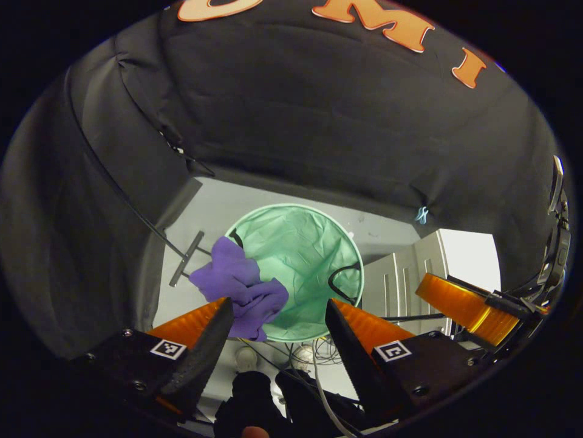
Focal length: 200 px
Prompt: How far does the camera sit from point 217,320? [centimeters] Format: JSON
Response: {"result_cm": 10.3}

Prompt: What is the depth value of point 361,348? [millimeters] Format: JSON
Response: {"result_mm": 73}

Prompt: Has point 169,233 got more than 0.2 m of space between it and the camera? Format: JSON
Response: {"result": true}

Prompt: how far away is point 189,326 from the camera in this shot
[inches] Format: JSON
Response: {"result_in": 3.4}

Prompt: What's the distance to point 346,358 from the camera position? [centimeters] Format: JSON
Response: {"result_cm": 8.3}

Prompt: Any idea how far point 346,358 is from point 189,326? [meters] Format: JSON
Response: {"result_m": 0.095}

